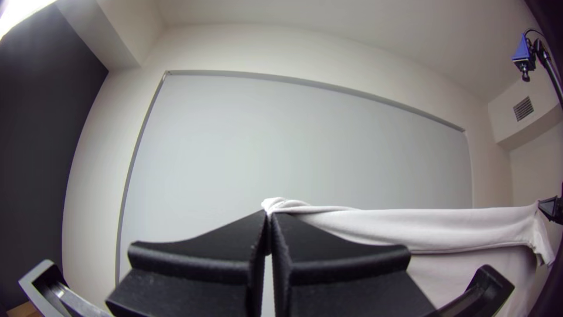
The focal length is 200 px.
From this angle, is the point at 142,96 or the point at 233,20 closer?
the point at 142,96

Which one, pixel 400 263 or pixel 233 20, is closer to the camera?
pixel 400 263

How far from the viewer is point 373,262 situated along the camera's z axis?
1.47 inches

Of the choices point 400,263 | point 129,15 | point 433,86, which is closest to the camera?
point 400,263

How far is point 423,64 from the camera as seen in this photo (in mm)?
897

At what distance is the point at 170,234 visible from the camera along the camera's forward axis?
692 millimetres

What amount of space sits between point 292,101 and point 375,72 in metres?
0.487

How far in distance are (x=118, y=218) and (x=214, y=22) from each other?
3.941ft

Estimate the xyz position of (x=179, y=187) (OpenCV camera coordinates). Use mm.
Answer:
(-350, 104, 736)

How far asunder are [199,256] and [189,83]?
971 millimetres

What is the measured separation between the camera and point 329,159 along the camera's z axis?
2.429 feet

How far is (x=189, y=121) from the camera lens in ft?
2.638

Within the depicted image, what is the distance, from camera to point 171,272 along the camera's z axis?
1.47 inches

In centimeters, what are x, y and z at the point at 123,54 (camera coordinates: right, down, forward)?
(-87.7, -64.1, 86.2)

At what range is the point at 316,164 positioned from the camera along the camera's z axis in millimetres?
738

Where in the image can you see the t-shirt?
[446, 229]

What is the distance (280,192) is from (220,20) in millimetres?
1052

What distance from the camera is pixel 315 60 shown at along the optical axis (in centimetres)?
87.0
